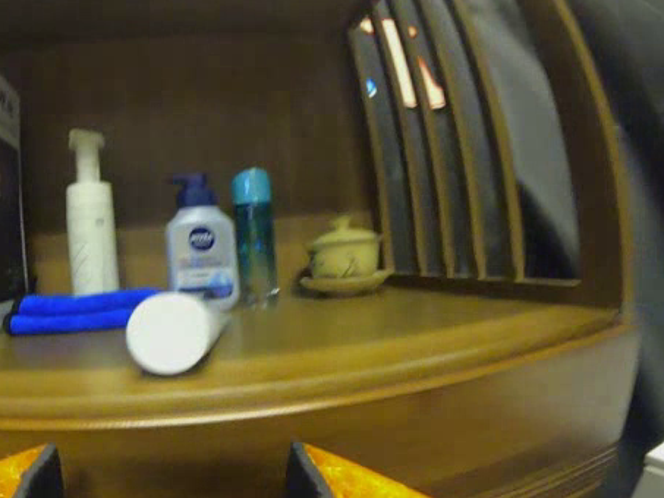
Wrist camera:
Depth reading at the lidded ceramic cup at (345, 255)? Answer in a sentence. Looking through the camera, the lidded ceramic cup at (345, 255) is about 46.2 centimeters away.
Not the pixel distance, the real one: how far is the countertop at (378, 346) from the spot at pixel (50, 163)? Answer in a sentence. Measured point to point, the countertop at (378, 346) and the spot at pixel (50, 163) are 42.6 centimeters apart.
From the camera, how far is the white cylinder at (173, 331)? Answer in a sentence. Along the camera's viewing axis, the white cylinder at (173, 331) is 19.4 centimeters out.
What's the depth of the spot at pixel (181, 279) in this frame? Answer in a sentence. Relative to the camera, the spot at pixel (181, 279) sits at a depth of 39.7 centimeters.
Tell me the distance from the viewpoint to the folded blue cloth at (78, 306). Answer in a sentence. The folded blue cloth at (78, 306) lies at roughly 31.7 centimeters from the camera.
In the actual world, the white pump bottle at (91, 221) is how far from the folded blue cloth at (78, 306)? Answer in a sentence. Going straight from the white pump bottle at (91, 221) to the folded blue cloth at (78, 306) covers 10.2 centimeters.
Give the depth of the spot at pixel (589, 218) relative to the camera. Answer in a sentence. The distance from the camera to the spot at pixel (589, 218) comes out to 27.0 centimeters.
